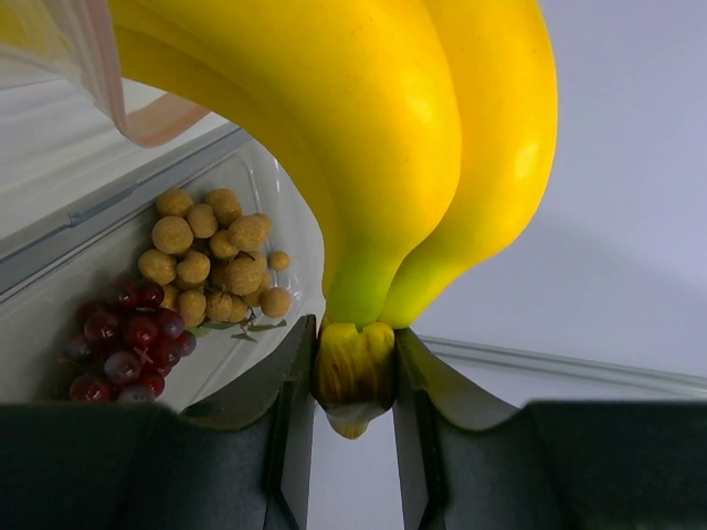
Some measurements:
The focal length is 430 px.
I'd like the distance from the camera to the fruits at (214, 260).
It's about 341 millimeters away.
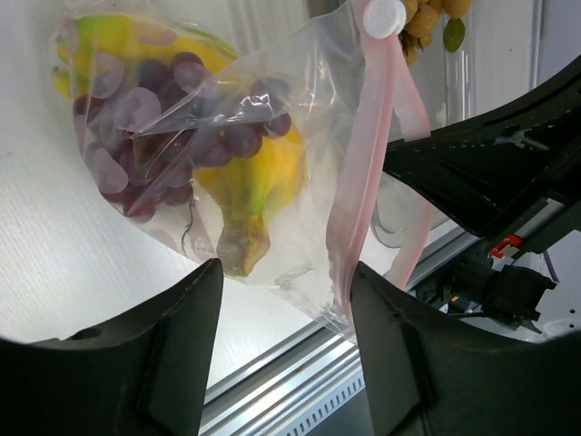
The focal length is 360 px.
I'd like the distance from the camera to the zipper at (359, 201).
It's about 152 millimeters away.
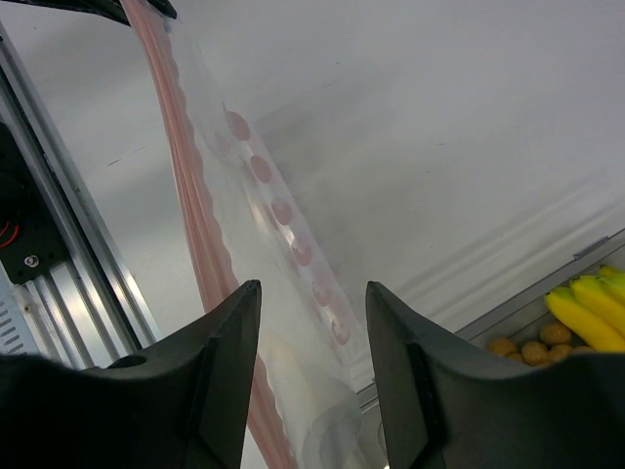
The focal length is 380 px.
I'd like the distance from the camera to point (475, 65).
It's about 464 millimeters away.
